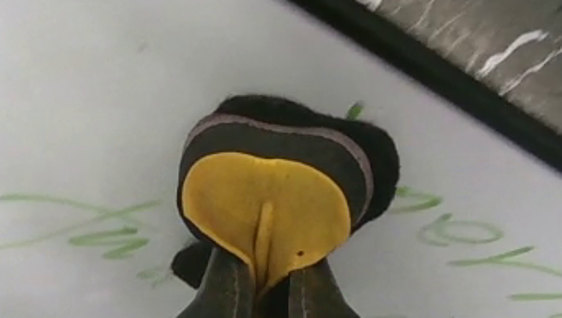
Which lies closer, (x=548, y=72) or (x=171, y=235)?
(x=171, y=235)

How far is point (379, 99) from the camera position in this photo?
0.126 meters

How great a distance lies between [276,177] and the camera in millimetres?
120

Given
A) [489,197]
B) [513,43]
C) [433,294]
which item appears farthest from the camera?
[513,43]

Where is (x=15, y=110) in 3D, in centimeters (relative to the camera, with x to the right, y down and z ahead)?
(-5.4, -1.0, 14.5)

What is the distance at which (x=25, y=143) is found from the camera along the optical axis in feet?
0.501

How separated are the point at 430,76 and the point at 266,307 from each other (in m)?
0.049

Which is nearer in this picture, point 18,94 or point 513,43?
point 18,94

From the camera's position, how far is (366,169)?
128 mm

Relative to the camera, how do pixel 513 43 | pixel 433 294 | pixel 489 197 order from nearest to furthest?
pixel 489 197 < pixel 433 294 < pixel 513 43

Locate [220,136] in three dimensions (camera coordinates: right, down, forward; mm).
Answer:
(-11, -4, 124)

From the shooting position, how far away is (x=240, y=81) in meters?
0.129

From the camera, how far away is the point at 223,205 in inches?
4.82

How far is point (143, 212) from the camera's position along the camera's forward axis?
0.544 ft

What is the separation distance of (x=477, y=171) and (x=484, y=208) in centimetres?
1.2

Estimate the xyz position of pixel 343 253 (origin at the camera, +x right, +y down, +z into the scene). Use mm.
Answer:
(14, 22, 164)

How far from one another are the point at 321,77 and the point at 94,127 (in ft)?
0.166

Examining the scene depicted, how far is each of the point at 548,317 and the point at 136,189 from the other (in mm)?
103

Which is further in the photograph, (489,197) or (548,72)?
(548,72)

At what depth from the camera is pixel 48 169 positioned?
0.159 meters

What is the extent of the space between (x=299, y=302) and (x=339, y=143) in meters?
0.031

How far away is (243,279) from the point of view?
11.9 cm

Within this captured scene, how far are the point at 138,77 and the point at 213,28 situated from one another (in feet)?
0.066
